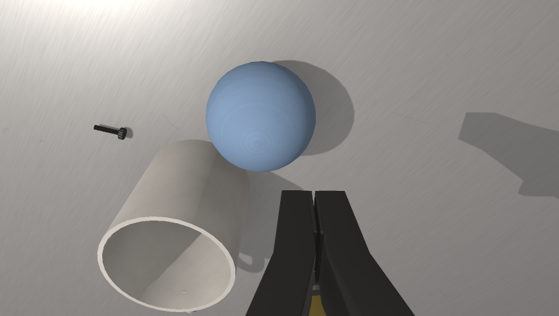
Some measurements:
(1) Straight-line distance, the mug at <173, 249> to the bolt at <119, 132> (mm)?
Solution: Best guess: 105mm.
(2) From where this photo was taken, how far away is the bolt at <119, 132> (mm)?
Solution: Somewhere near 276mm.
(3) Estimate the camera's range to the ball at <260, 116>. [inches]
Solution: The depth is 7.8in.
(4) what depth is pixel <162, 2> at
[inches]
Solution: Close to 9.2in.
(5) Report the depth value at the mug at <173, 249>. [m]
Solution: Its depth is about 0.293m.
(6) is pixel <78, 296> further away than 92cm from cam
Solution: No
